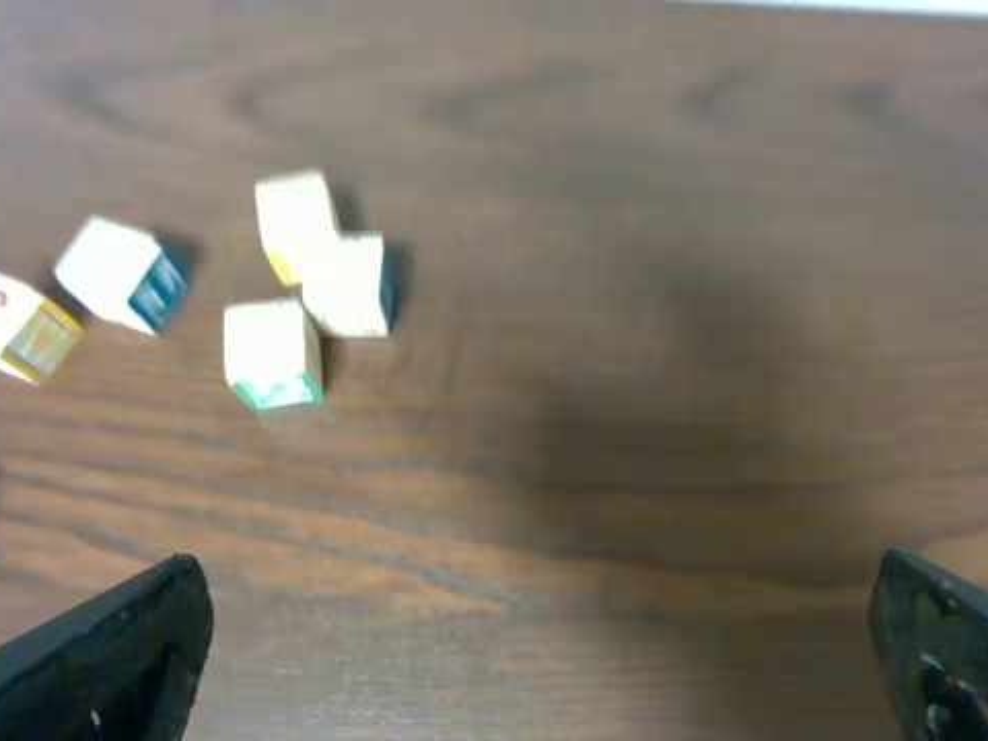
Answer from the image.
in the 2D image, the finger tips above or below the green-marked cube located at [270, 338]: below
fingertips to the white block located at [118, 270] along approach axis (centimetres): 18.6
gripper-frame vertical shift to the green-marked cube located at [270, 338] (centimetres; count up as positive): -2.5
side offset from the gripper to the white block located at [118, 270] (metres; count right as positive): -0.166
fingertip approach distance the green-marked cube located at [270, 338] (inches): 6.5
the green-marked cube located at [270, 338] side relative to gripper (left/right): left
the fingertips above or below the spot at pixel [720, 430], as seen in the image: below
